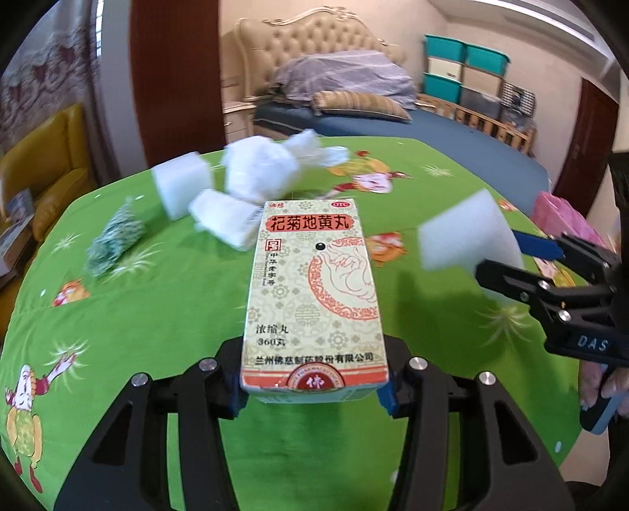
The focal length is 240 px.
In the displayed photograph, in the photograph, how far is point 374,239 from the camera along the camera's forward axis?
21.7 centimetres

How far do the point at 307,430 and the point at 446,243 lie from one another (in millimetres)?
133

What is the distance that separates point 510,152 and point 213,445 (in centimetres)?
202.7

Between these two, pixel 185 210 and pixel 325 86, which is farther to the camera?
pixel 325 86

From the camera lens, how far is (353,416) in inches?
4.38

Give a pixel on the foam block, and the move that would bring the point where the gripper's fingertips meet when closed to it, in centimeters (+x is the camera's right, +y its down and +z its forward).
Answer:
(464, 240), offset (8.8, -4.5, -0.8)

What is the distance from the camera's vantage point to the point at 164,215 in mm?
240

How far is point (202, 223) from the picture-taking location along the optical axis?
200mm

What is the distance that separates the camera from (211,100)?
557 mm

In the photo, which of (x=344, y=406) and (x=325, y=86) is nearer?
(x=344, y=406)

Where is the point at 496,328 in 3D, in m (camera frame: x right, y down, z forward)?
(0.146, 0.056, 0.147)

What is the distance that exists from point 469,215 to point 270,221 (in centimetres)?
11.9

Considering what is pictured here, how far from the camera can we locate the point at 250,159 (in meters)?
0.214

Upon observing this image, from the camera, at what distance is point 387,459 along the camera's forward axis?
91 millimetres

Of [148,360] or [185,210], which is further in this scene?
[185,210]

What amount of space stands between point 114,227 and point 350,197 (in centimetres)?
25.8

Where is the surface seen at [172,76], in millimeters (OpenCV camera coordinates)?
(-390, -499, 438)

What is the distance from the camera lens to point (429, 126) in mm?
1240

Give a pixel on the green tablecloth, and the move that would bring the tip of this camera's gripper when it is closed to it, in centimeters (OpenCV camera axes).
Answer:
(165, 307), offset (-11.2, 0.2, 2.5)
